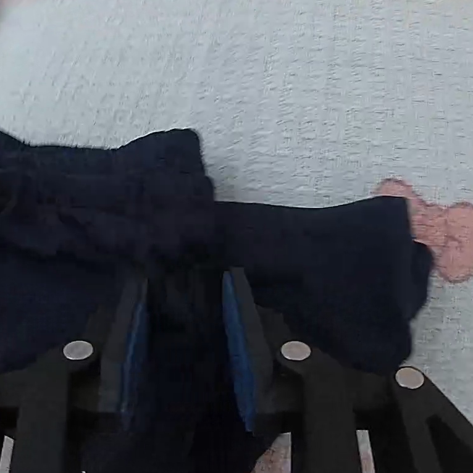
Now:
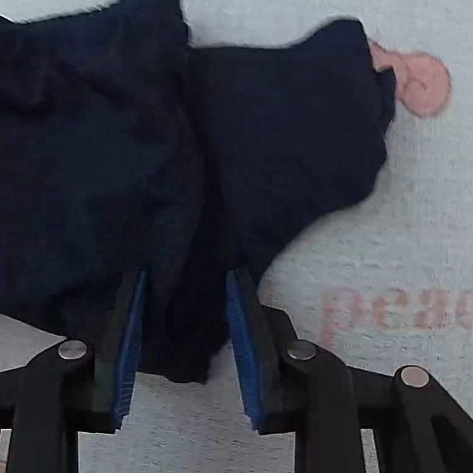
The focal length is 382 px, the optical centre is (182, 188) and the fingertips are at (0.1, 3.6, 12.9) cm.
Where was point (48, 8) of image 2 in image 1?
[59, 116]
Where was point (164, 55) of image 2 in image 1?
[185, 225]
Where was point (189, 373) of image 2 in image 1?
out of view
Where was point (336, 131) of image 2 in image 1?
[364, 313]
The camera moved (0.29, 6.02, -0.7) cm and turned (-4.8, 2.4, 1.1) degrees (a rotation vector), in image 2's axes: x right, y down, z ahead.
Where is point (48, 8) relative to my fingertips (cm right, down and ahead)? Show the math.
Same point in image 1: (59, 116)
Lens distortion: too large to triangulate
Depth by eye ~ 22.9 cm
Right of the camera ~ -9.1 cm
Down from the camera ~ -12.3 cm
Offset = (right, down, depth) - fingertips = (-9.1, -12.3, 22.9) - (0.1, 3.6, 12.9) = (-9.2, -15.9, 10.0) cm
Would the fingertips close on that exact spot? no
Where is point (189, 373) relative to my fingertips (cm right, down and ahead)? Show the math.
Same point in image 1: out of view, so can't triangulate
Depth by eye ~ 13.6 cm
Right of the camera ~ 0.3 cm
Down from the camera ~ 7.2 cm
Offset = (right, down, depth) - fingertips = (0.3, 7.2, 13.6) - (0.1, 3.6, 12.9) = (0.2, 3.6, 0.7) cm
Would the fingertips close on that exact spot? no
